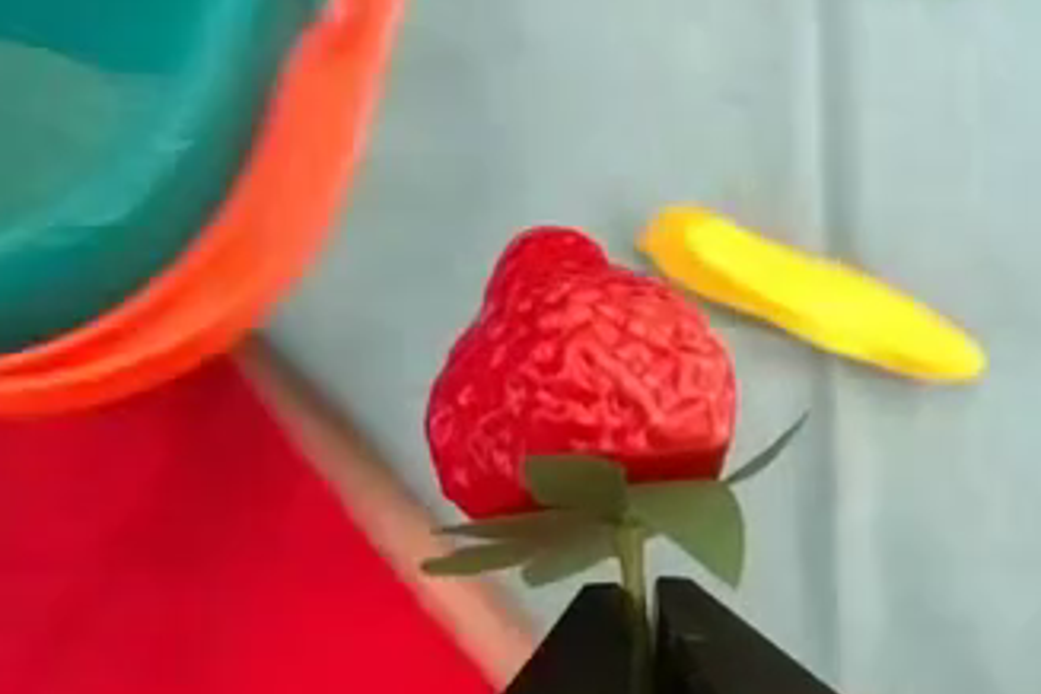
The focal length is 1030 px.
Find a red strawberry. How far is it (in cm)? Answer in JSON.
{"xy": [587, 374], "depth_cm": 10.6}
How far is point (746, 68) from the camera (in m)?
0.214
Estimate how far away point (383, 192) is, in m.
0.202
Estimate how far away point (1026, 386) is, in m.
0.202
